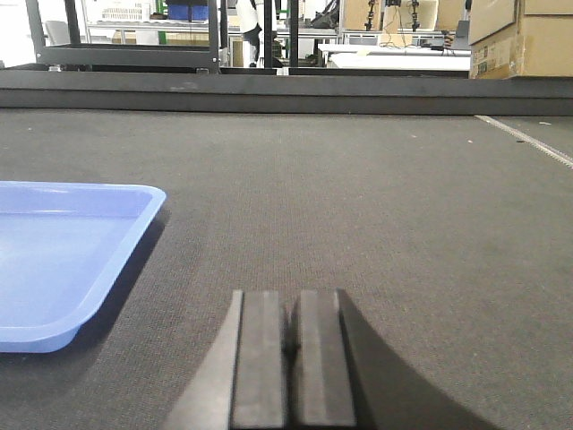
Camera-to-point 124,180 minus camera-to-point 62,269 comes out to 7.8 inches.
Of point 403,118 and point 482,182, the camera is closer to point 482,182.
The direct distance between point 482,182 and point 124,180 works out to 19.0 inches.
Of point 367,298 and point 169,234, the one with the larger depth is point 169,234.
